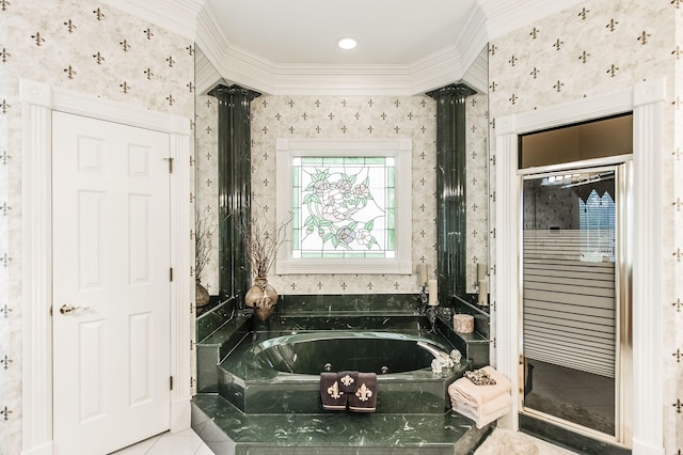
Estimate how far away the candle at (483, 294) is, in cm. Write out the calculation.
Opposite edges: (483, 279), (483, 306)
Real span ≈ 22.3 cm
Span in pixels = 306 - 279 = 27 px
Focal length ≈ 360 px
Depth = focal length * real span / span in pixels = 360 * 22.3 / 27 = 297.3 cm
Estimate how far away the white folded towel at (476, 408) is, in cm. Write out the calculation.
Opposite edges: (451, 404), (511, 404)
Real span ≈ 36.8 cm
Span in pixels = 511 - 451 = 60 px
Depth = focal length * real span / span in pixels = 360 * 36.8 / 60 = 220.8 cm
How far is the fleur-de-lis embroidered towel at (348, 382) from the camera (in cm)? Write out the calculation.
Opposite edges: (348, 371), (348, 394)
Real span ≈ 13.9 cm
Span in pixels = 394 - 371 = 23 px
Depth = focal length * real span / span in pixels = 360 * 13.9 / 23 = 217.6 cm
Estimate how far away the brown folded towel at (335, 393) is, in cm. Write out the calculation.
Opposite edges: (333, 372), (333, 410)
Real span ≈ 23.4 cm
Span in pixels = 410 - 372 = 38 px
Depth = focal length * real span / span in pixels = 360 * 23.4 / 38 = 221.7 cm
